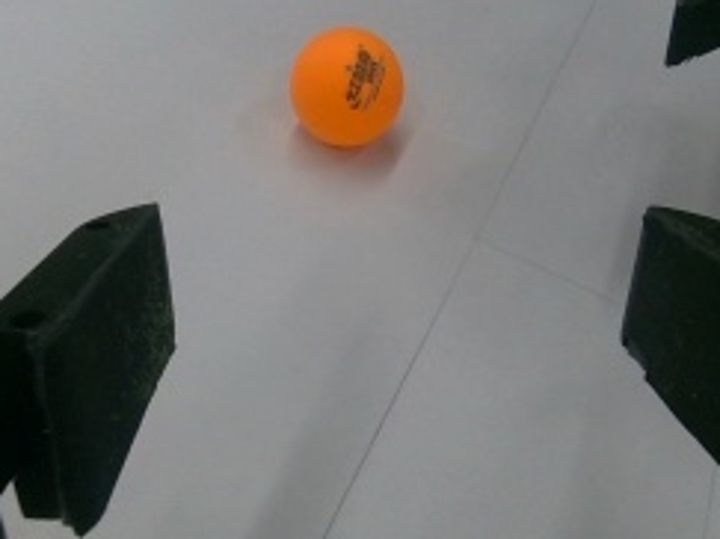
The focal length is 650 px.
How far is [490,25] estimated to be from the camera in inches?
12.05

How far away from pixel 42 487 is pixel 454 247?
165 mm

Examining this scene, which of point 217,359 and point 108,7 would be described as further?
point 108,7

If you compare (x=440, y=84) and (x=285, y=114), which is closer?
(x=285, y=114)

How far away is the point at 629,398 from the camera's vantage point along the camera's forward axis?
19.5 cm

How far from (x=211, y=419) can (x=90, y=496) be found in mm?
94

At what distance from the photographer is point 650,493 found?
0.581 ft

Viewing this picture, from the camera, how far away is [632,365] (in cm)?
20.3

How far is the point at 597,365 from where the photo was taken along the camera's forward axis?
7.90 inches

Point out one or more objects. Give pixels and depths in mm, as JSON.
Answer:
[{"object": "ball", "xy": [348, 87], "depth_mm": 213}]

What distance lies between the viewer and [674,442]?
0.616 ft

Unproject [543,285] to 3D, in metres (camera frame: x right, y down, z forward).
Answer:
(0.062, 0.006, 0.217)

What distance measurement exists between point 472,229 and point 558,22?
0.488ft

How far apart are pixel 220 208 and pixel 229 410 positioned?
0.241 ft

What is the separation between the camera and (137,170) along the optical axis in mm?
223

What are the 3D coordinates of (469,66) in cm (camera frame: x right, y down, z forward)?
(4.8, -8.8, 28.4)

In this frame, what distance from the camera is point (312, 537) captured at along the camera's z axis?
15.8 cm

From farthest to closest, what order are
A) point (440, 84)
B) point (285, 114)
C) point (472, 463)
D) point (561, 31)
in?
point (561, 31), point (440, 84), point (285, 114), point (472, 463)
